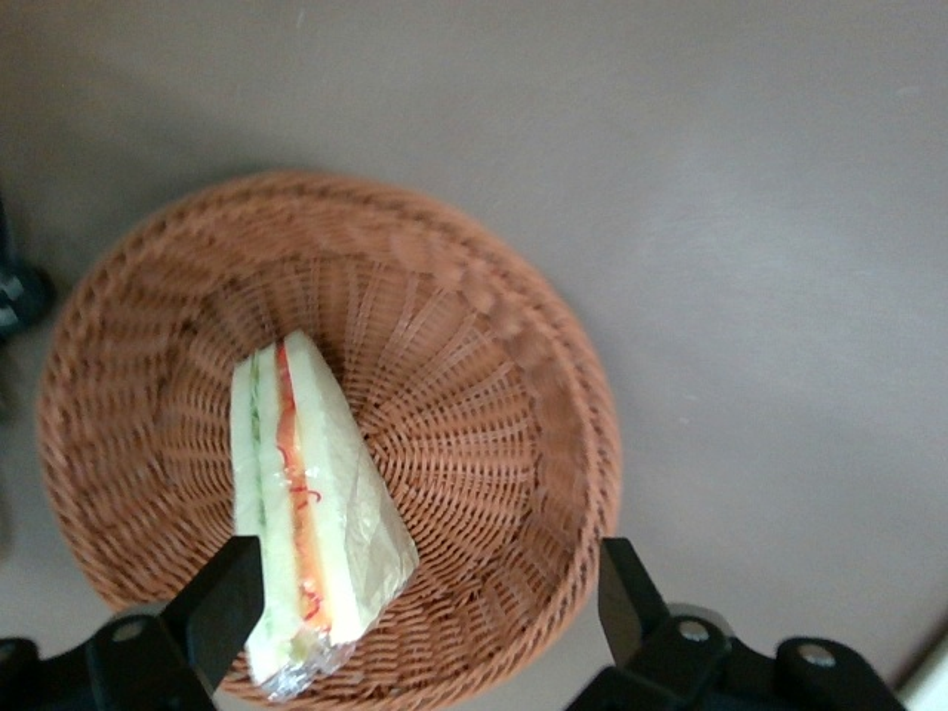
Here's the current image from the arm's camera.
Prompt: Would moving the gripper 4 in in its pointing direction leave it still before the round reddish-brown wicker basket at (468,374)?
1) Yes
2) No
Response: 1

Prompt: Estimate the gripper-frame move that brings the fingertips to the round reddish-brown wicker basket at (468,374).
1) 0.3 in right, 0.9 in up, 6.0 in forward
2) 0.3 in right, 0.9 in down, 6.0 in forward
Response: 1

